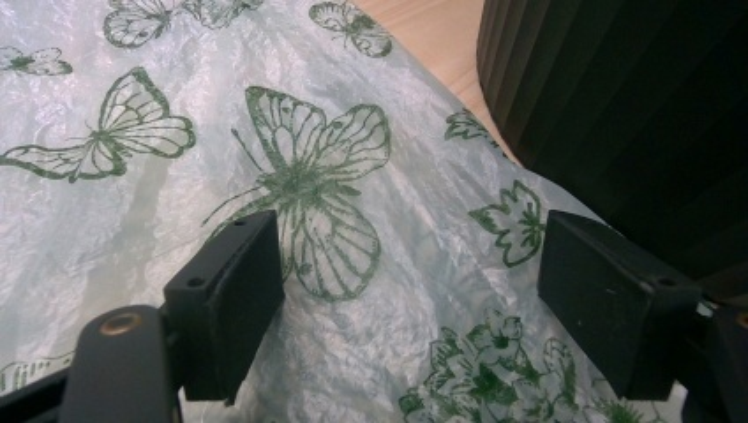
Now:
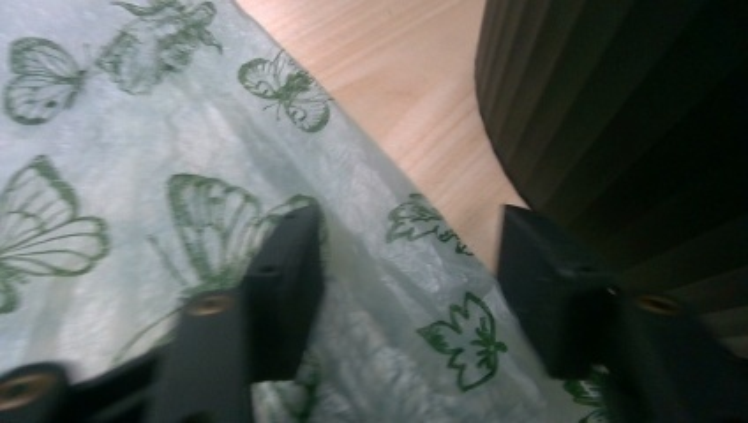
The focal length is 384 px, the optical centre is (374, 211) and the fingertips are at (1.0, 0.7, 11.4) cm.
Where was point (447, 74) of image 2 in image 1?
[451, 52]
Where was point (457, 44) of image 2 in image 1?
[461, 28]
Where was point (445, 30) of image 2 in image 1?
[449, 16]
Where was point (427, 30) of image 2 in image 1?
[432, 15]
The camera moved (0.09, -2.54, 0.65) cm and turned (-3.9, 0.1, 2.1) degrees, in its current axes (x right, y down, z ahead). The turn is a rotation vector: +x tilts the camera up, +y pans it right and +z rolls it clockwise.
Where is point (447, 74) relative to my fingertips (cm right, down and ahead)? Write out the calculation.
Same point in image 1: (451, 52)
Lens distortion: small
With the camera's turn undone = (451, 52) rotated by (3.9, -0.1, -2.1) degrees = (446, 18)
Disparity in y = 18 - 74 = -56 px
Pixels from centre = 18 - 211 = -193 px
Depth = (focal length × move down - pixels from centre × move ahead) / disparity = (384 × (-2.54) - (-193) × 0.65) / (-56) = (-975.36 - (-125.45)) / (-56) = -849.91 / (-56) = 15.2 cm
Right of the camera = (x - centre x) × depth / focal length = (447 - 374) × 15.2 / 384 = 2.9 cm
Down from the camera = (y - centre y) × depth / focal length = (74 - 211) × 15.2 / 384 = -5.4 cm
Offset = (right, down, depth) - fingertips = (2.9, -5.4, 15.2) - (1.0, 0.7, 11.4) = (1.9, -6.1, 3.8) cm
Between the fingers? no
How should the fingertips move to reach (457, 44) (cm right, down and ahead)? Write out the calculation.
Same point in image 1: (461, 28)
Lens distortion: small
With the camera's turn undone = (461, 28) rotated by (3.9, -0.1, -2.1) degrees = (456, -8)
Disparity in y = -8 - 44 = -52 px
Pixels from centre = -8 - 211 = -219 px
Depth = (focal length × move down - pixels from centre × move ahead) / disparity = (384 × (-2.54) - (-219) × 0.65) / (-52) = (-975.36 - (-142.35)) / (-52) = -833.01 / (-52) = 16.0 cm
Right of the camera = (x - centre x) × depth / focal length = (457 - 374) × 16.0 / 384 = 3.5 cm
Down from the camera = (y - centre y) × depth / focal length = (44 - 211) × 16.0 / 384 = -7.0 cm
Offset = (right, down, depth) - fingertips = (3.5, -7.0, 16.0) - (1.0, 0.7, 11.4) = (2.5, -7.7, 4.6) cm
Between the fingers? no
